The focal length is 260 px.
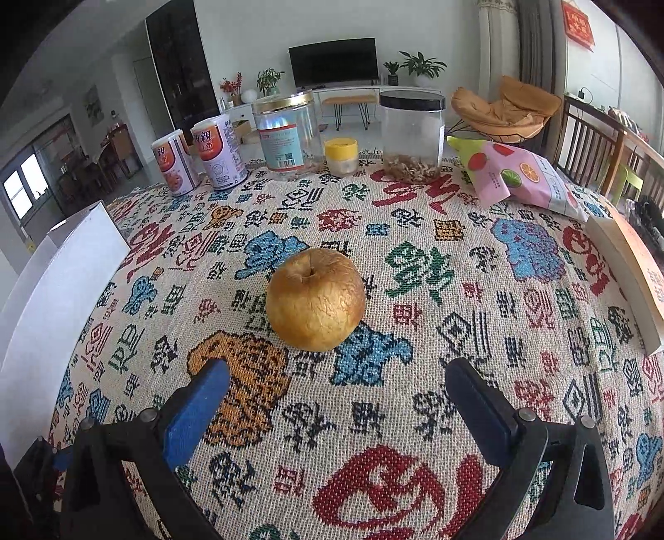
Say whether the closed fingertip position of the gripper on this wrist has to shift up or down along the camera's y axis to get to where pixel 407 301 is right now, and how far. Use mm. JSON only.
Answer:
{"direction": "up", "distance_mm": 24}

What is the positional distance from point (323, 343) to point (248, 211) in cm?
23.1

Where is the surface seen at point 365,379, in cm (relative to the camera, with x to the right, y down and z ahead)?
(1.9, 6.1, 15.8)

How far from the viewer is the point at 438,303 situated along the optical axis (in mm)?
186

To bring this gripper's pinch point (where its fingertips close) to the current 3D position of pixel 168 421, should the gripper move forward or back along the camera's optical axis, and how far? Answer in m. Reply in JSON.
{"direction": "back", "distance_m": 0.070}

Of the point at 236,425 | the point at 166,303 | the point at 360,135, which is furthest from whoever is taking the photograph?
the point at 360,135

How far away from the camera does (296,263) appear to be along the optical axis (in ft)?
0.534

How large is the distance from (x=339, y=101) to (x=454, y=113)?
1130 millimetres

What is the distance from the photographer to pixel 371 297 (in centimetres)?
19.8

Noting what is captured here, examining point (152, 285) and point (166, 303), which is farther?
point (152, 285)

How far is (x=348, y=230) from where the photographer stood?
0.840 ft

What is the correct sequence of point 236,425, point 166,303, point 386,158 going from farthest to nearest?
point 386,158
point 166,303
point 236,425

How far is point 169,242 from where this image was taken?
298mm

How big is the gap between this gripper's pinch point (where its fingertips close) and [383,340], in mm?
54

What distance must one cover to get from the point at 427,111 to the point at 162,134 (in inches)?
179.37

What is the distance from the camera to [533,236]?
0.221m

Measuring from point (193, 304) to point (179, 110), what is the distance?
350.1cm

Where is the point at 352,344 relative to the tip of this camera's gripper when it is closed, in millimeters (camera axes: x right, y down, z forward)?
(10, 4, 46)

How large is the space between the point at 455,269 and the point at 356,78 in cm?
269.3

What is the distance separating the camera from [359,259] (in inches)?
8.97

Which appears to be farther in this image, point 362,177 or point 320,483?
point 362,177

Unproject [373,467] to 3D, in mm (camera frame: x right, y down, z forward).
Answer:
(21, 105, 120)

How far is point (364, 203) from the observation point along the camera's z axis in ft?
0.942

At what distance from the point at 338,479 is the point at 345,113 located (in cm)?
267.6

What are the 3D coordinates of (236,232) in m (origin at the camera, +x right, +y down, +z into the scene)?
(-0.117, -0.063, 0.280)

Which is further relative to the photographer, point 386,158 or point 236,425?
point 386,158

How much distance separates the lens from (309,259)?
0.163 metres
